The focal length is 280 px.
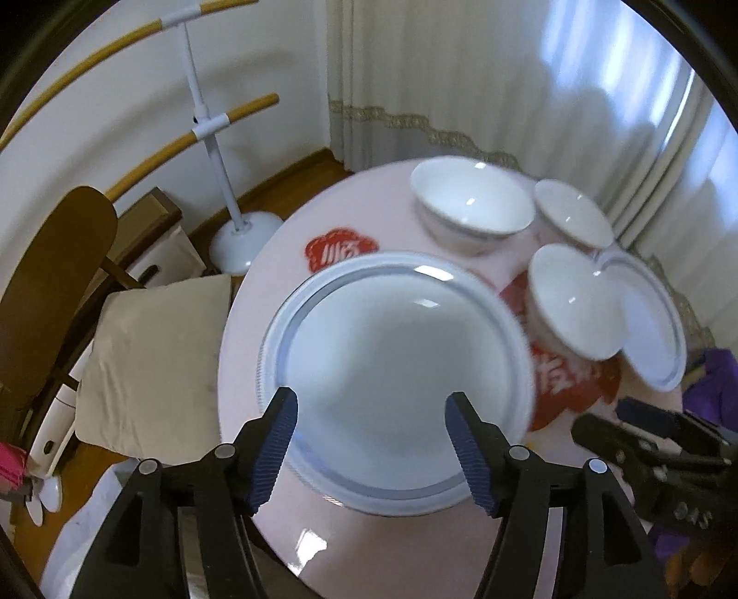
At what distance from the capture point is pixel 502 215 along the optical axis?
284mm

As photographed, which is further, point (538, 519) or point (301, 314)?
point (301, 314)

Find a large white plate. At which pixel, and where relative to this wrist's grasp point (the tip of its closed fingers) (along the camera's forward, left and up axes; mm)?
[392, 368], offset (113, -19, -6)

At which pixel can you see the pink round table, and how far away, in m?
(276,257), 0.299 m

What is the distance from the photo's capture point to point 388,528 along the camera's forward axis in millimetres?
197

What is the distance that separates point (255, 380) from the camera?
9.23 inches

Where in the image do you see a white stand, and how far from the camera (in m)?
(240, 240), 1.135 m

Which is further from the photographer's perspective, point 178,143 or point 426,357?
point 178,143

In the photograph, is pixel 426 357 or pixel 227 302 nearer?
pixel 426 357

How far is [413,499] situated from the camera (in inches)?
7.18

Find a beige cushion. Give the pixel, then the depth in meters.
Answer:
[152, 360], 0.475 meters

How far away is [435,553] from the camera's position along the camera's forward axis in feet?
0.60

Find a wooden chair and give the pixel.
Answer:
(55, 295)

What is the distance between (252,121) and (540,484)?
155.3cm

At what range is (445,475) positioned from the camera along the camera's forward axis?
19.5 centimetres

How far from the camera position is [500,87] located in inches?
26.65

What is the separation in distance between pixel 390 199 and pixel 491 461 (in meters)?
0.35

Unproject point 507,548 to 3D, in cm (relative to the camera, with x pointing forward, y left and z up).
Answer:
(4.2, -2.9, -4.8)

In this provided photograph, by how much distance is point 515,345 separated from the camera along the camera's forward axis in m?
0.22

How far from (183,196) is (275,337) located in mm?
1272

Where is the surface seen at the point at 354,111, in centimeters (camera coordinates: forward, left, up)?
(107.9, 7.3, 96.5)

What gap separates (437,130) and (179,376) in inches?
47.82
